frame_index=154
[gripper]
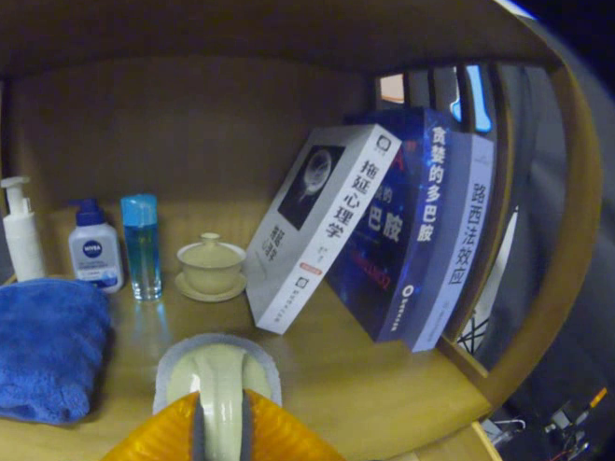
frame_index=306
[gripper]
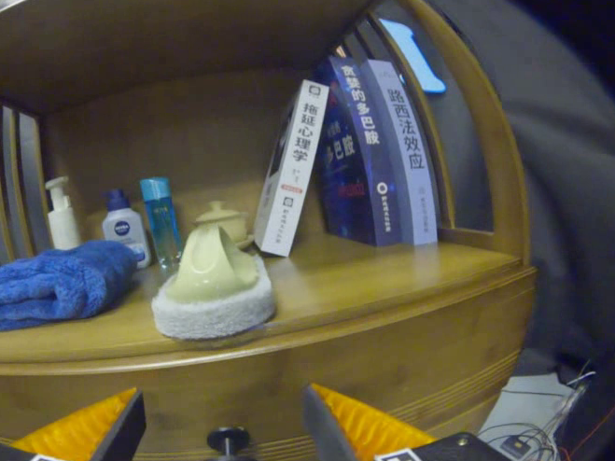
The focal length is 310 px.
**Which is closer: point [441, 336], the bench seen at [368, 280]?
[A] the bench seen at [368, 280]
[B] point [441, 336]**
B

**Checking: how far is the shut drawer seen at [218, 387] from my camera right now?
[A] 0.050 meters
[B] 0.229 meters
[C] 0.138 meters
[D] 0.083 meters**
C

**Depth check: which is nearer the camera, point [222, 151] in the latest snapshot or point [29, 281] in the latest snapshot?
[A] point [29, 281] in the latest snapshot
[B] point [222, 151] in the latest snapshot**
A

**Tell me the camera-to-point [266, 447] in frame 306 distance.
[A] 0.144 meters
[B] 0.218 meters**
A

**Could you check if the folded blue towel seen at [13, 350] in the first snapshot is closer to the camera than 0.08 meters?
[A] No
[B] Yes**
A

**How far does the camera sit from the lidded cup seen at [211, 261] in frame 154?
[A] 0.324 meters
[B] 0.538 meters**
A

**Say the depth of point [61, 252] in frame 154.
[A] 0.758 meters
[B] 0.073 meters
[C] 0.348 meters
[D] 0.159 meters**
C

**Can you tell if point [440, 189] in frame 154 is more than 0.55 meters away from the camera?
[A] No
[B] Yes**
A

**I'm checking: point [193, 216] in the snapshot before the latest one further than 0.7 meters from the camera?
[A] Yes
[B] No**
B

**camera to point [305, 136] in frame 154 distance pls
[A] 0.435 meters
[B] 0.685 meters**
A

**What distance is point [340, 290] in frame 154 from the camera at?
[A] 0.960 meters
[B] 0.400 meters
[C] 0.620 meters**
B

